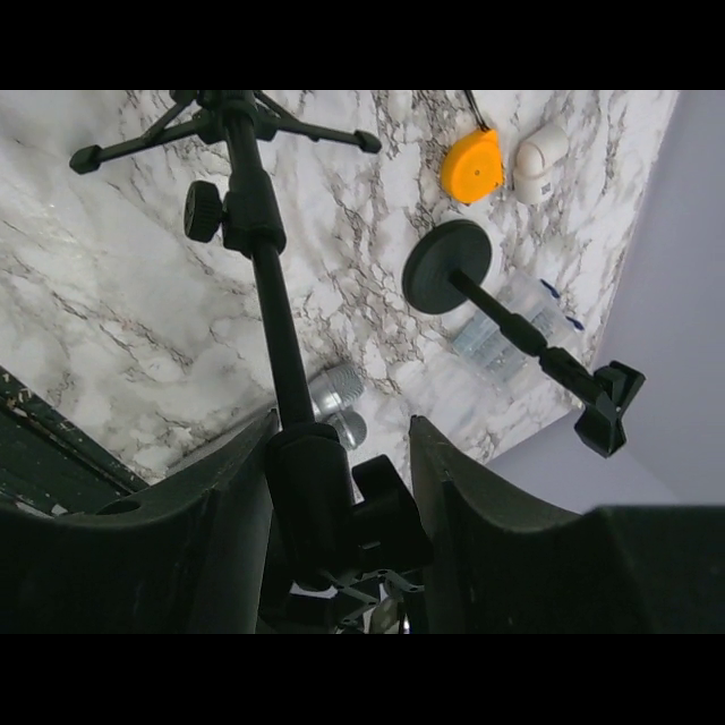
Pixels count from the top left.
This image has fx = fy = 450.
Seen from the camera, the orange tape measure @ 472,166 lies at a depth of 15.5 in.
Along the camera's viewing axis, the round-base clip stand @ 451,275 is 18.6 in out.
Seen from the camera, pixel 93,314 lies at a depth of 13.5 in.
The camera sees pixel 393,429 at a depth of 25.7 in.
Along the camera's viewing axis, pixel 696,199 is 21.1 in out.
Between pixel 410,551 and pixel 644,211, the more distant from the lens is pixel 644,211.
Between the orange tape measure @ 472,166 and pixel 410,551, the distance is 14.7 in.
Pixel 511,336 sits 16.1 in from the camera.
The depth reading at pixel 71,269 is 12.4 in.
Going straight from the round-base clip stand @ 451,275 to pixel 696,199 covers 13.2 in.
